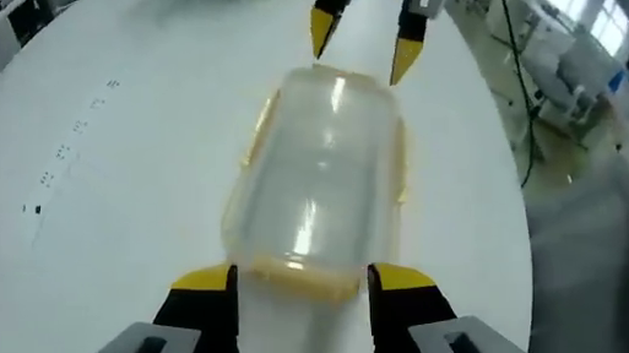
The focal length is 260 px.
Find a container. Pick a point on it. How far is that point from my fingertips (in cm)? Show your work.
Where the fingertips would meet: at (296, 244), depth ≈ 12.4 cm
Container: at (310, 217), depth ≈ 22.3 cm
Forward = object depth − fingertip depth = 22.3 − 12.4 = 9.9 cm
Right of the fingertips ≈ 1.1 cm
Down from the fingertips ≈ 1.4 cm
Straight-line distance = √(forward² + right² + down²) = √(9.9² + 1.1² + 1.4²) = 10.1 cm
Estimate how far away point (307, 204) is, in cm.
23.1
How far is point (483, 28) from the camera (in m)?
2.698
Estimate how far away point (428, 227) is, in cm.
22.5
